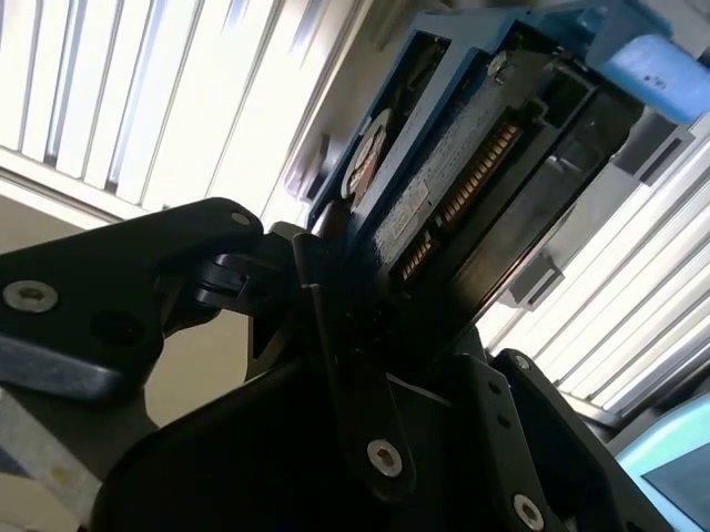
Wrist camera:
Q1. Find the depth of the spot at [344, 423]. Tell me briefly.
A1. Around 7 cm.

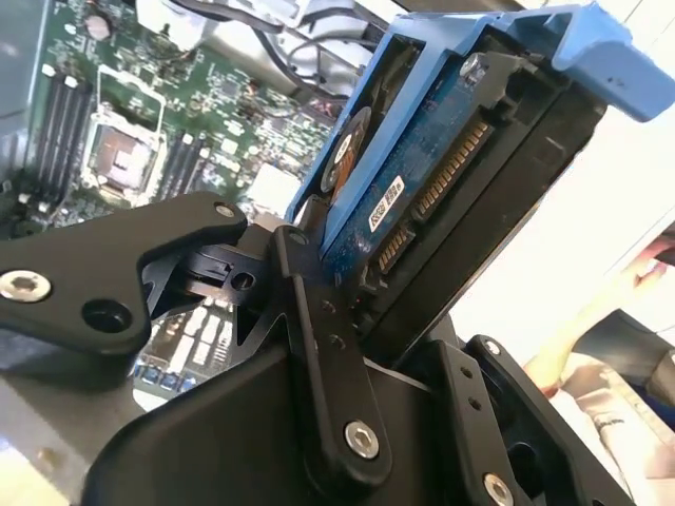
Q2. Find the depth of the spot at [441, 114]. Tell me briefly.
A2. Around 9 cm.

